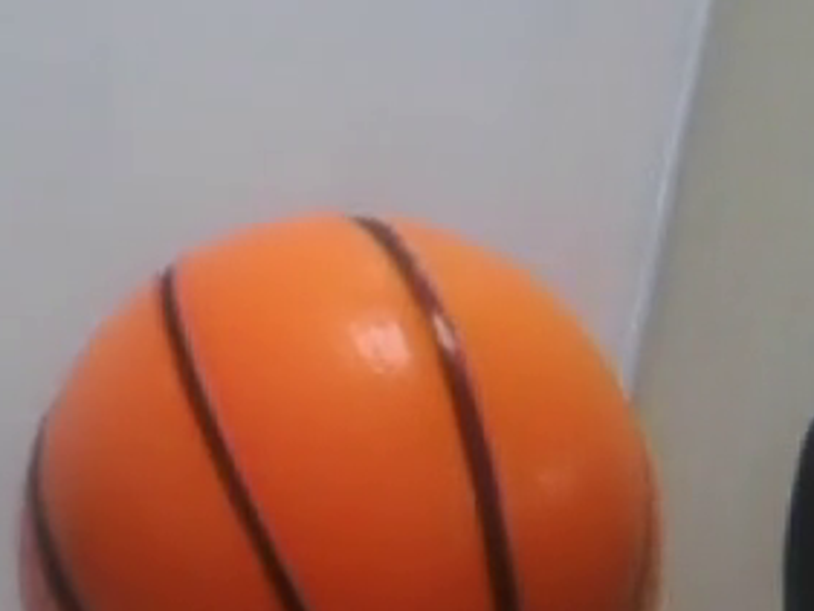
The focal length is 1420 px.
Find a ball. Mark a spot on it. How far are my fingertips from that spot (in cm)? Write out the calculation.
Where the fingertips would meet: at (359, 585), depth ≈ 12.0 cm
Ball: at (337, 545), depth ≈ 10.5 cm
Ahead = object depth - fingertip depth = 10.5 - 12.0 = -1.5 cm
Right of the fingertips ≈ -0.2 cm
Down from the fingertips ≈ -0.7 cm
Total distance = √(ahead² + right² + down²) = √((-1.5)² + (-0.2)² + (-0.7)²) = 1.7 cm
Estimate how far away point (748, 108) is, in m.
0.17
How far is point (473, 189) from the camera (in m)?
0.17
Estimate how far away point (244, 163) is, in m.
0.17
